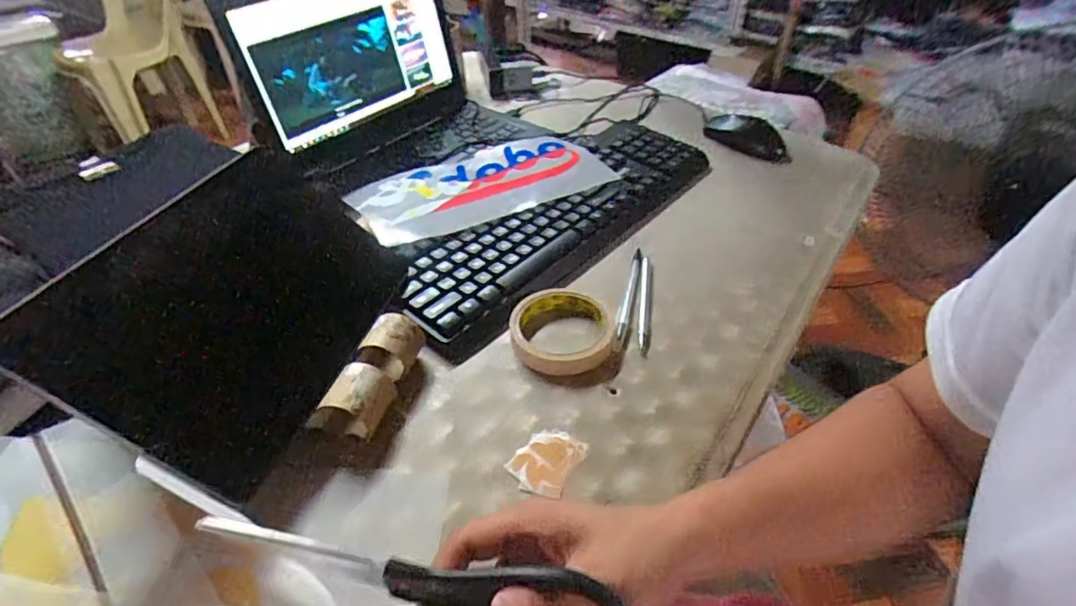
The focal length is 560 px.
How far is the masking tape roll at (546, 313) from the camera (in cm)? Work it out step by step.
Edge pixels: (509, 333), (614, 333)
Physical size parallel to the image plane ≈ 9.6 cm
Size in the image = 614 - 509 = 105 px
Distance = focal length × physical size / size in the image = 560 × 9.6 / 105 = 51.2 cm
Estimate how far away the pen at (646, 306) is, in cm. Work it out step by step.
Edge pixels: (646, 256), (643, 356)
Physical size parallel to the image plane ≈ 9.7 cm
Size in the image = √((646 - 643)² + (356 - 256)²) = 100 px
Distance = focal length × physical size / size in the image = 560 × 9.7 / 100 = 54.3 cm
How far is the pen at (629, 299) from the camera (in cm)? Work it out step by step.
Edge pixels: (637, 248), (619, 350)
Physical size parallel to the image plane ≈ 10.2 cm
Size in the image = √((637 - 619)² + (350 - 248)²) = 104 px
Distance = focal length × physical size / size in the image = 560 × 10.2 / 104 = 54.9 cm
